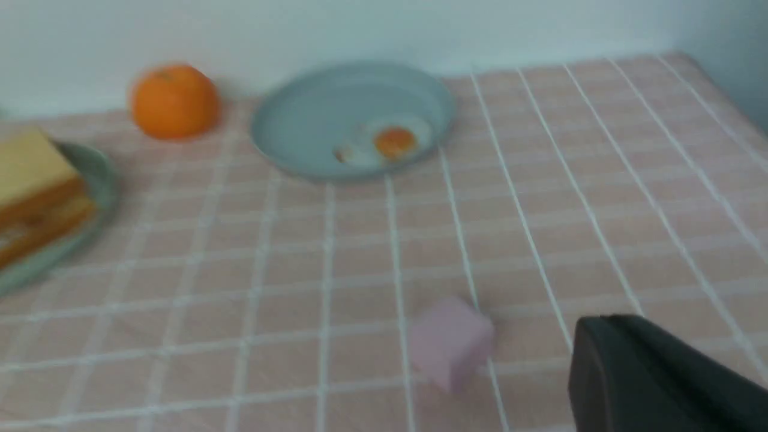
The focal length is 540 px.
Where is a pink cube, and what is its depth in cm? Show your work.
Location: (452, 330)
Opposite edges: (423, 372), (476, 311)
Size in the image = sqrt((476 - 423)**2 + (372 - 311)**2) = 81 px
Physical size ~ 4.5 cm
Distance from the camera = focal length * physical size / size in the image = 540 * 4.5 / 81 = 30.0 cm
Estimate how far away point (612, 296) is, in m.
0.34
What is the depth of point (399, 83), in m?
0.54
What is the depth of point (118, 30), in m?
0.53
